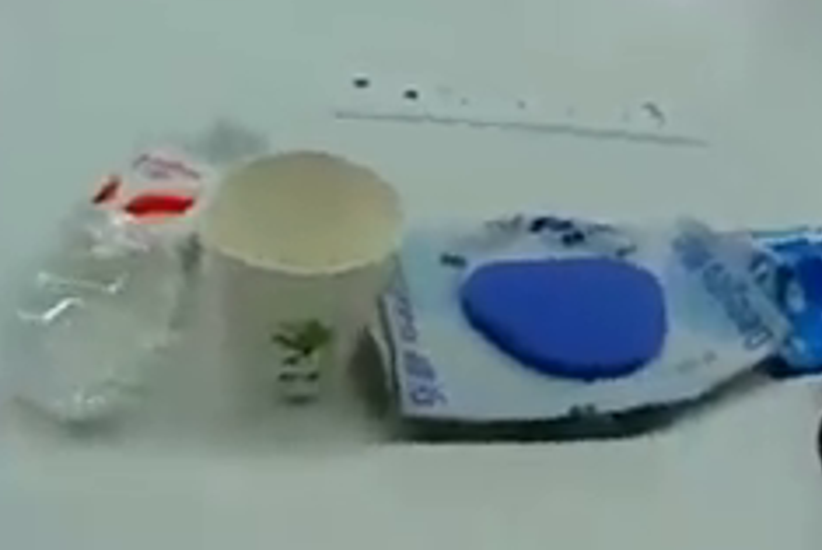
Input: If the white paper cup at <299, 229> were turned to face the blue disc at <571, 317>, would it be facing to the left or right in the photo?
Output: Right
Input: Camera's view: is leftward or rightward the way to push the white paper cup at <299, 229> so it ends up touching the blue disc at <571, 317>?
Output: Rightward
